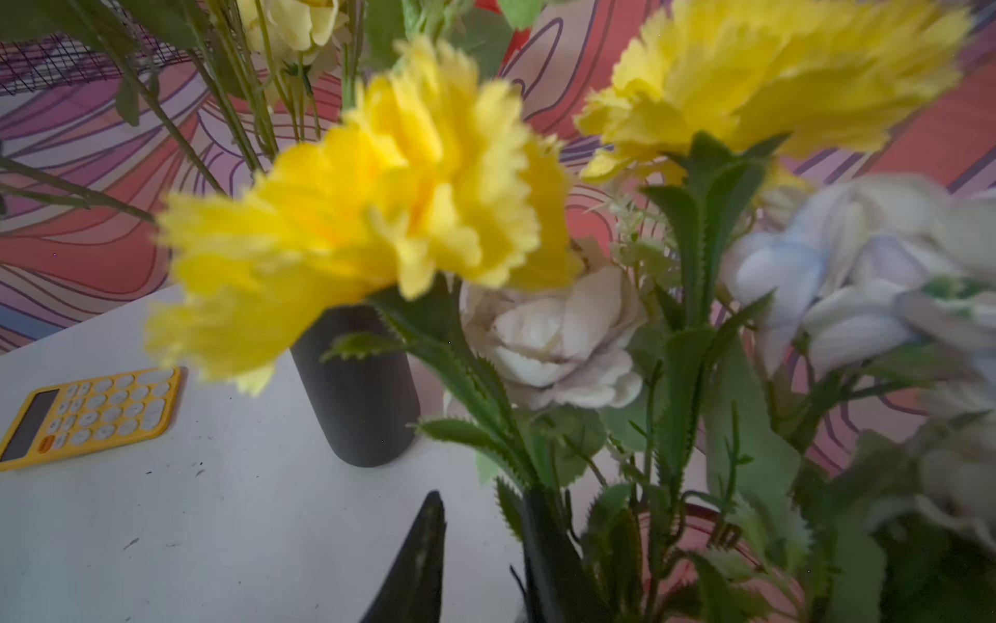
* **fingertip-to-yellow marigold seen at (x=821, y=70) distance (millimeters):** 117
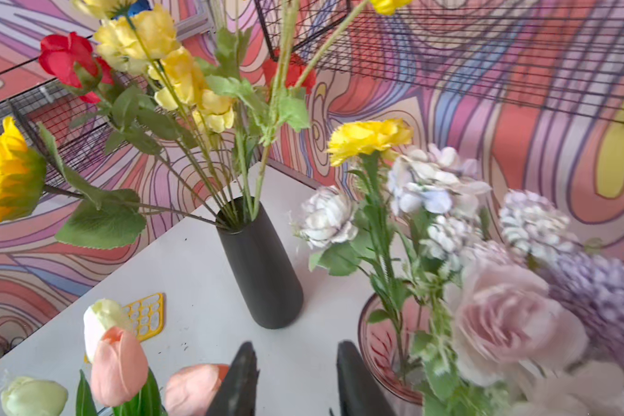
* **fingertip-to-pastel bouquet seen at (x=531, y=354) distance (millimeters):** 138
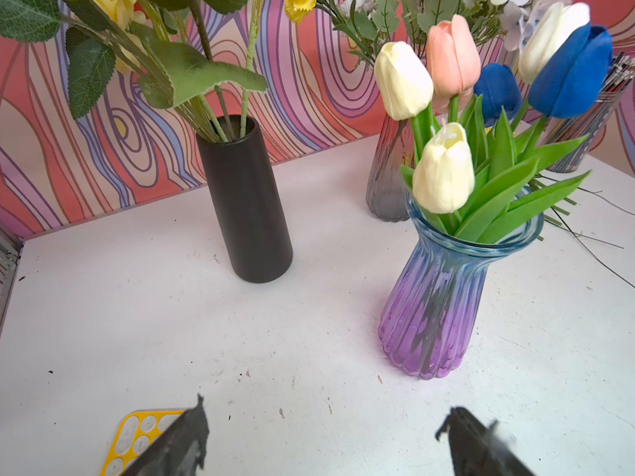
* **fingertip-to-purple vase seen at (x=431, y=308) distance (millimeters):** 216
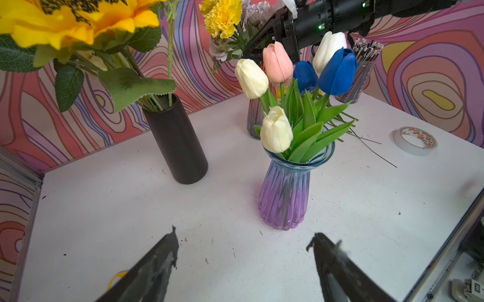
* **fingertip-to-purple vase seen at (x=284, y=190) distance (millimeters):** 198
